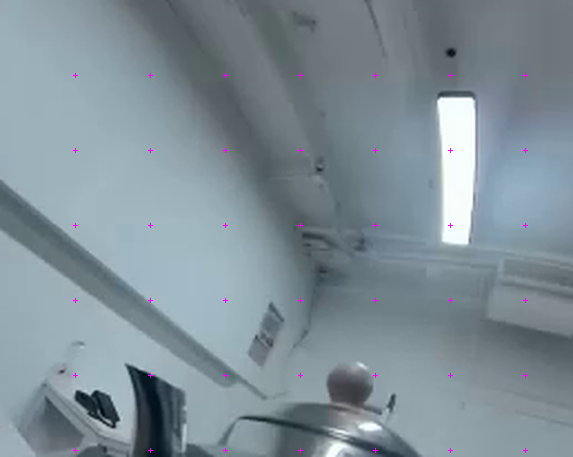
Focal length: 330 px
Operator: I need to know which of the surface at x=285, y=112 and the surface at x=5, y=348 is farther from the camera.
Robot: Looking at the surface at x=285, y=112 and the surface at x=5, y=348, the one further back is the surface at x=285, y=112.
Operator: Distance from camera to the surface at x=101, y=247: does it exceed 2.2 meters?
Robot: No
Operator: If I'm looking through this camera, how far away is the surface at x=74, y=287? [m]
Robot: From where the picture was taken, the surface at x=74, y=287 is about 1.52 meters away.
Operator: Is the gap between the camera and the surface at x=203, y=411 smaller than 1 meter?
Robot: No
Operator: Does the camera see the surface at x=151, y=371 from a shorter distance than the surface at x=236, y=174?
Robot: Yes
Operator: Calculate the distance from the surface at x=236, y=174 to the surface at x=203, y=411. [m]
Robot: Taking depth into account, the surface at x=236, y=174 and the surface at x=203, y=411 are 2.04 meters apart.
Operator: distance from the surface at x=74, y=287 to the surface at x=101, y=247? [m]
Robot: The direct distance between the surface at x=74, y=287 and the surface at x=101, y=247 works out to 0.29 meters.
